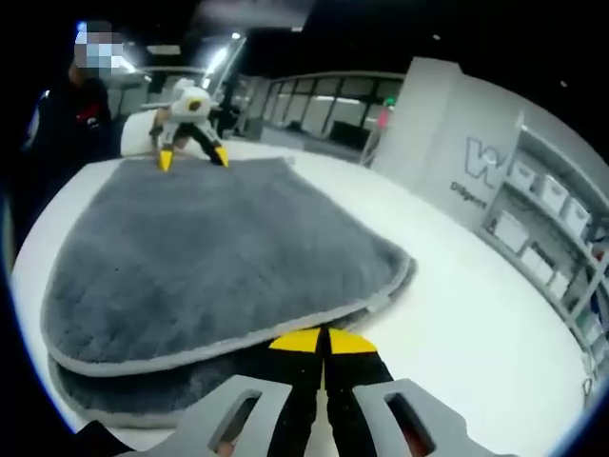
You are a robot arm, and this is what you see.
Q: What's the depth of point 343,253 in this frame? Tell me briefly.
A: Somewhere near 7.1 in.
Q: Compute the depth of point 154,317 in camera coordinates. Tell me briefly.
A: Looks like 2.9 in.
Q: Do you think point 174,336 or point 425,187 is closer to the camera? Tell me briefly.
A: Point 174,336.
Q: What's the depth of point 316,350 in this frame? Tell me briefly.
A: It's about 3.3 in away.
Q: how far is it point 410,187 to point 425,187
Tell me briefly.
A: They're about 8.1 in apart.
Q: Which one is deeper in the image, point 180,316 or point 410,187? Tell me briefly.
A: Probably point 410,187.
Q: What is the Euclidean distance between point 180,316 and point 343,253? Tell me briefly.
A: Estimated: 5.5 in.
